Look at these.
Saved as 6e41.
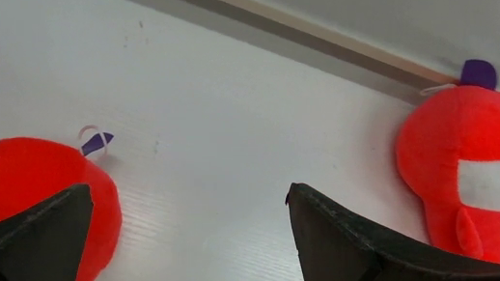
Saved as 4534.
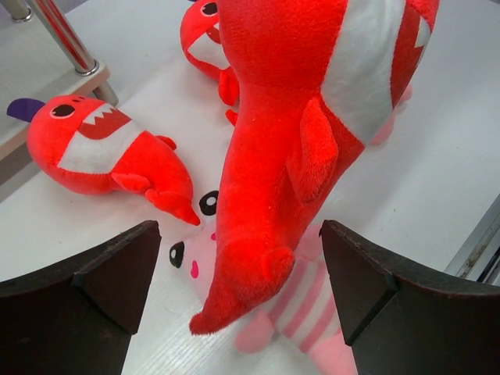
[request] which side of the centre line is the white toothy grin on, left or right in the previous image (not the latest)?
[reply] Right
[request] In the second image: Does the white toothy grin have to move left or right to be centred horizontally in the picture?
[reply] Right
